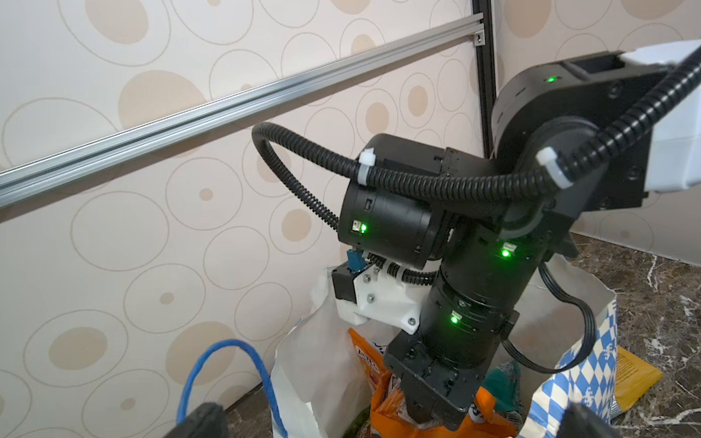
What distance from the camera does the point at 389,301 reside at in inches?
10.37

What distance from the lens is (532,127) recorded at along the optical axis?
0.147 m

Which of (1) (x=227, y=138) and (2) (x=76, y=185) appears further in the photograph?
(1) (x=227, y=138)

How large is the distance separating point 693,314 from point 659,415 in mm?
193

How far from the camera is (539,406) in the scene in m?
0.189

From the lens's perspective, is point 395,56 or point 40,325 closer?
point 40,325

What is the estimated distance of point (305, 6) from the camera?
21.78 inches

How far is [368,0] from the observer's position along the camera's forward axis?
60.6 cm

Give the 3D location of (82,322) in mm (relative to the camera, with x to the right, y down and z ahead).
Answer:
(-351, 131, 500)

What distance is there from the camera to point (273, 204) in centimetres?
60.5

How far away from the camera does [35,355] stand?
480mm

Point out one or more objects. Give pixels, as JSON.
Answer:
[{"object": "blue cord handle", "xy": [227, 343]}]

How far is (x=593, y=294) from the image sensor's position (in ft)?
0.826

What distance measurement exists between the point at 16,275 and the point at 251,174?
29.2 centimetres

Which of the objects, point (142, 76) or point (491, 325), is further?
point (142, 76)

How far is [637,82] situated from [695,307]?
1.875 feet

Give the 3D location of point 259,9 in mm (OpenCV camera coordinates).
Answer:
(-127, -284, 521)

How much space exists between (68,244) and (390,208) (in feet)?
1.523
